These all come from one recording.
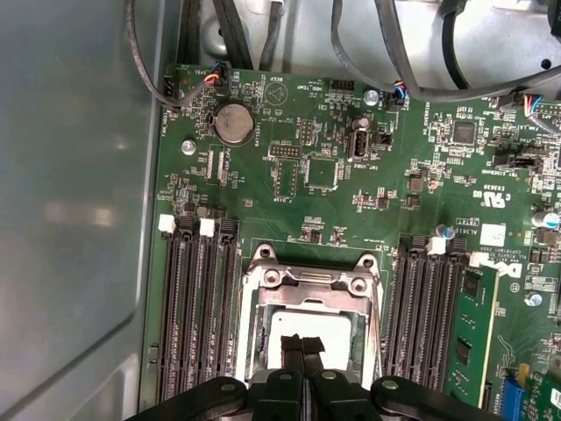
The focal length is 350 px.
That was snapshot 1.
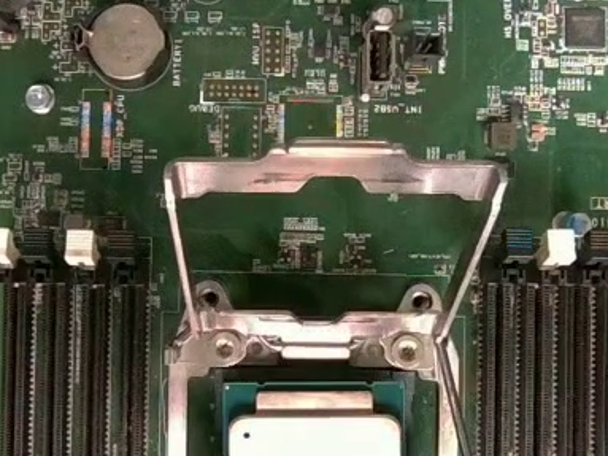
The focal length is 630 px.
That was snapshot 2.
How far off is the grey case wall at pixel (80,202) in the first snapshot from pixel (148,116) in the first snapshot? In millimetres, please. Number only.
70
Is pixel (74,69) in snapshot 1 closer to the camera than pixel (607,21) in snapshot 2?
yes
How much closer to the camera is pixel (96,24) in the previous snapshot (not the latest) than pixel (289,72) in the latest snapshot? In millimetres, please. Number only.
46
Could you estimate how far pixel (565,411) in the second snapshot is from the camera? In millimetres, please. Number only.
163
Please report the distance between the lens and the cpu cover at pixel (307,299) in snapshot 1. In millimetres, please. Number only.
184
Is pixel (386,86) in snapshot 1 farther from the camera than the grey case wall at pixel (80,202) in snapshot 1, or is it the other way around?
pixel (386,86) in snapshot 1
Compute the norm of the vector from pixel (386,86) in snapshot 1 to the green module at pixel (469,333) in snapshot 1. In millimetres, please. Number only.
126
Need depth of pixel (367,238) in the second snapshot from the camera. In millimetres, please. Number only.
168
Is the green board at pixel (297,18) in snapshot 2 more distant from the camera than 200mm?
no
